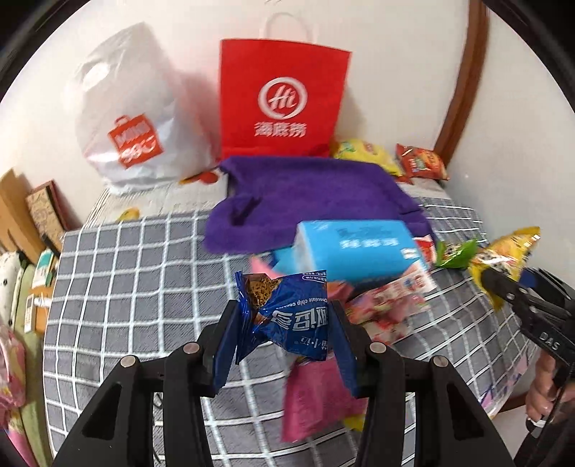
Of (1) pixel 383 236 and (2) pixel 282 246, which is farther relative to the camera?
(2) pixel 282 246

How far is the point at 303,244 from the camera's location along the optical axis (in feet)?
0.81

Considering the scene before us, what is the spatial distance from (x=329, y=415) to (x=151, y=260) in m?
0.27

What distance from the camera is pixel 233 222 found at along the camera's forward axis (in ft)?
0.93

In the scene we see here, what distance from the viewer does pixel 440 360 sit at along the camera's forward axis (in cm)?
6.0

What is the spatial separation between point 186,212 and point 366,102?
1.667 ft

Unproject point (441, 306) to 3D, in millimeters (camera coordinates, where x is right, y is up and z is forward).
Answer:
(234, -85, 259)

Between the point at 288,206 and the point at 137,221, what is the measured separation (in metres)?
0.25

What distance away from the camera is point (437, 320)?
0.802 ft

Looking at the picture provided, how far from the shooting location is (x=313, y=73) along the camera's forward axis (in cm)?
29.4

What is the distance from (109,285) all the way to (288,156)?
385 mm

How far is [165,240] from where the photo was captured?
11.16 inches

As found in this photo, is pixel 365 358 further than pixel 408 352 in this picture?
No

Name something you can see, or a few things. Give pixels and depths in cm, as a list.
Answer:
- blue chocolate chip cookie packet (287, 316): 10.8 cm

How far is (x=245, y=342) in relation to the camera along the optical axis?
110 millimetres

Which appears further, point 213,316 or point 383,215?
point 383,215

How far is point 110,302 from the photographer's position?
0.21 metres

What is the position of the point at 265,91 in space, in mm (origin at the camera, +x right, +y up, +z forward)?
(-31, 278, 315)
